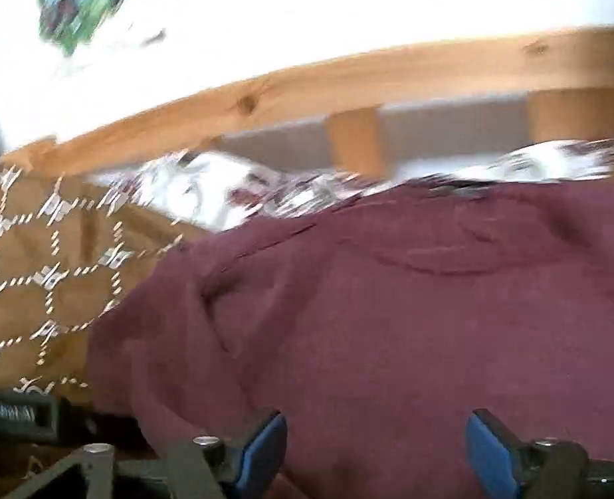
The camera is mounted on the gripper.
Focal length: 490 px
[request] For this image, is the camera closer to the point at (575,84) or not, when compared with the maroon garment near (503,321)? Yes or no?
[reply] no
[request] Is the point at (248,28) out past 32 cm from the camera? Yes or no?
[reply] yes
